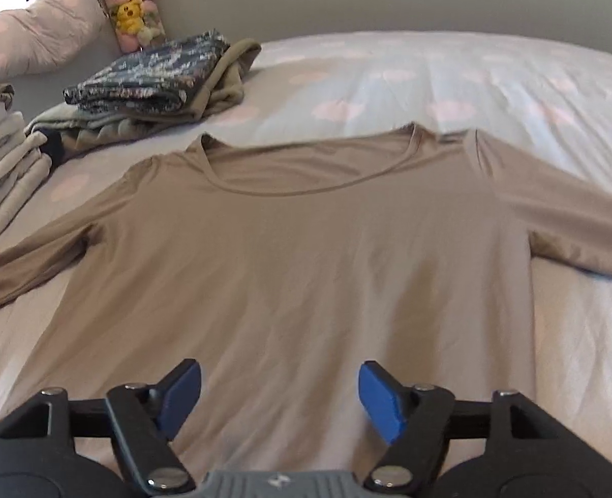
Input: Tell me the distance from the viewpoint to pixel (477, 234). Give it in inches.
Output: 10.5 in
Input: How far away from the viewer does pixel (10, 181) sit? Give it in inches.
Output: 18.5 in
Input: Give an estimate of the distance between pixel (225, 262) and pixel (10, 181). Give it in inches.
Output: 18.4 in
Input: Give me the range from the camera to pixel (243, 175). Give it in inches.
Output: 15.3 in
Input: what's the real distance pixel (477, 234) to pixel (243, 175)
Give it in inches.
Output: 9.3 in
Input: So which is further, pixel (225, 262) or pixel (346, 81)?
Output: Pixel (346, 81)
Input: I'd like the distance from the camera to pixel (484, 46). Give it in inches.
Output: 29.5 in
